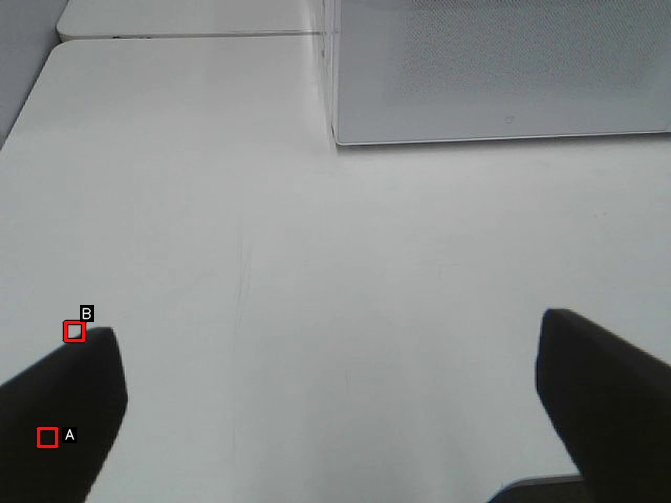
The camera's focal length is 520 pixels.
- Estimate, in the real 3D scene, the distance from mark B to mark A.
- About 0.370 meters.
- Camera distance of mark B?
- About 0.422 meters.
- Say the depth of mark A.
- About 0.092 meters.
